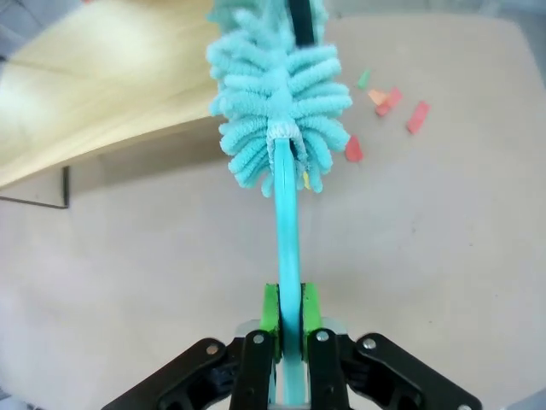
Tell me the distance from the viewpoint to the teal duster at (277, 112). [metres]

It's about 0.134 metres away.

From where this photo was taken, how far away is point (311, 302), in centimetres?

Close to 12.4 centimetres.

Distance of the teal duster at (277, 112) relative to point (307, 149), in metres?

That's roughly 0.022 metres.

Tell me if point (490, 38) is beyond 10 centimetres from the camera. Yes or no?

yes

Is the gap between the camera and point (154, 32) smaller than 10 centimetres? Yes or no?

no

